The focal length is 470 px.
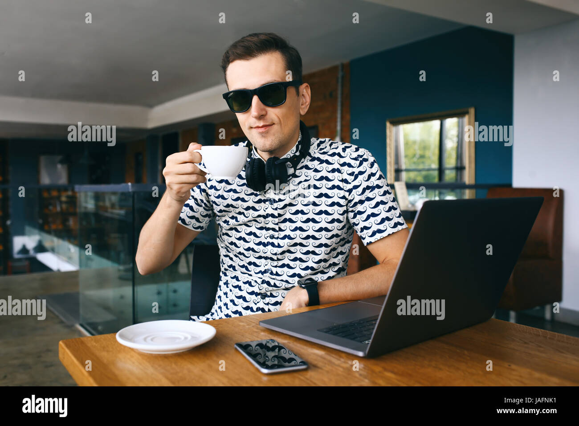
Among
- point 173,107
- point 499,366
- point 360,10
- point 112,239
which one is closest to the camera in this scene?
point 499,366

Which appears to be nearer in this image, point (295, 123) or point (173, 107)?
point (295, 123)

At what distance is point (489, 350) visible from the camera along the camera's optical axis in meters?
0.78

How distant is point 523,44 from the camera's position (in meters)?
4.02

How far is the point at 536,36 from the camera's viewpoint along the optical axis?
3918 mm

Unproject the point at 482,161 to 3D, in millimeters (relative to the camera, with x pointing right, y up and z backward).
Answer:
(1999, 528, -4902)

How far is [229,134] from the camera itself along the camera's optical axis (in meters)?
9.49

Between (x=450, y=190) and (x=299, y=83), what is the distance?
355 centimetres

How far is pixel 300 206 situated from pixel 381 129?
16.3 feet

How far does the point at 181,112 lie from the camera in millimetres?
9352

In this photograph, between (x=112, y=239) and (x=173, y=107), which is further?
(x=173, y=107)

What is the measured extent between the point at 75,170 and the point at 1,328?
11724 millimetres

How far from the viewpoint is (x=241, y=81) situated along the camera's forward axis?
4.17ft

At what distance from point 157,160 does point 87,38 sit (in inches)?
282

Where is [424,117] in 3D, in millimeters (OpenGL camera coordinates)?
(1560, 1106, -5480)

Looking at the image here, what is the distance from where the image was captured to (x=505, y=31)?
3.97m

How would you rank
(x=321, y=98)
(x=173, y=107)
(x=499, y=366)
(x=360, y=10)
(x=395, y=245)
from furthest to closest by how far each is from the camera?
1. (x=173, y=107)
2. (x=321, y=98)
3. (x=360, y=10)
4. (x=395, y=245)
5. (x=499, y=366)

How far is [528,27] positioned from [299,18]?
2.07 metres

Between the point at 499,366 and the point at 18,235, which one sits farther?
the point at 18,235

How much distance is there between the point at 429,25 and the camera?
492 centimetres

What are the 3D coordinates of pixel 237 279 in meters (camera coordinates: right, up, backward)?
(-0.15, -0.19, -1.38)

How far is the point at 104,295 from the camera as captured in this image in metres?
3.47

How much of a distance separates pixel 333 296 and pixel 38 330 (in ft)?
12.0
